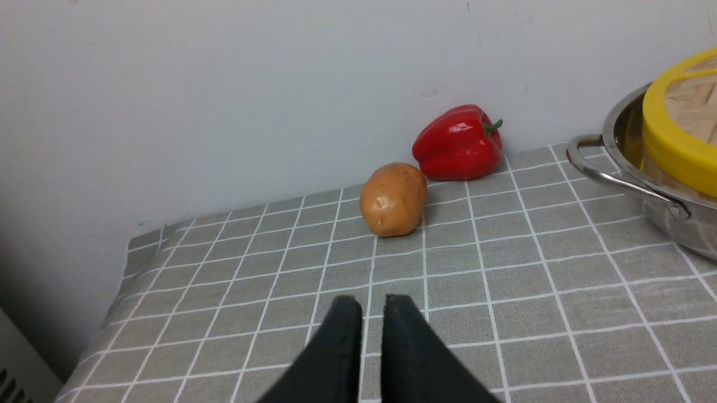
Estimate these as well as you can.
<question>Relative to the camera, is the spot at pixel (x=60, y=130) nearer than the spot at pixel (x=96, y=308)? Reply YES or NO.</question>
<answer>YES</answer>
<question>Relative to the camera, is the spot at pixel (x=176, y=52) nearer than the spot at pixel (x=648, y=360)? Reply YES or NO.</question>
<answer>NO</answer>
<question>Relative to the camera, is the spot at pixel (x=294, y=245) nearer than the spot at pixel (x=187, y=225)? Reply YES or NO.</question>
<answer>YES</answer>
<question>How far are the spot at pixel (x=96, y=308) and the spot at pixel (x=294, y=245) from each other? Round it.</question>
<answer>~39 cm</answer>
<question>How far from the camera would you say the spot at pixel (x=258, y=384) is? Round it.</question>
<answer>~37 cm</answer>
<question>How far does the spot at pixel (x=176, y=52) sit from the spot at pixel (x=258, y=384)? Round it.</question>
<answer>~36 cm</answer>
